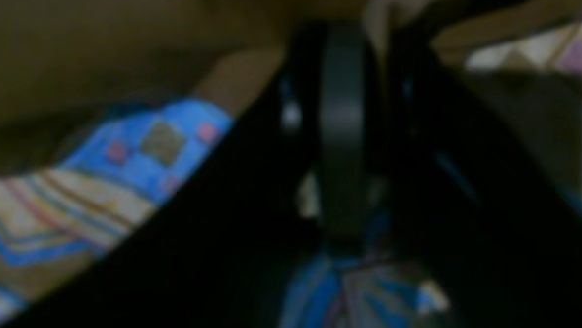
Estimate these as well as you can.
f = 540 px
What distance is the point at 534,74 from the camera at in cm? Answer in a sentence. The point at 534,74 sits about 11.3 cm away.
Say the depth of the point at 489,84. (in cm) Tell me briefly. Depth: 11.3 cm.
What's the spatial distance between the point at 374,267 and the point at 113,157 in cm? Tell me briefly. Around 6.1 cm, point to point.
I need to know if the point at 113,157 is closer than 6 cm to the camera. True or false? False
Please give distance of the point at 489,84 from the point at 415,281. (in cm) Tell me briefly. Around 4.7 cm.
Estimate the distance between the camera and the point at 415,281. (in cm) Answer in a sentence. The point at 415,281 sits about 12.4 cm away.
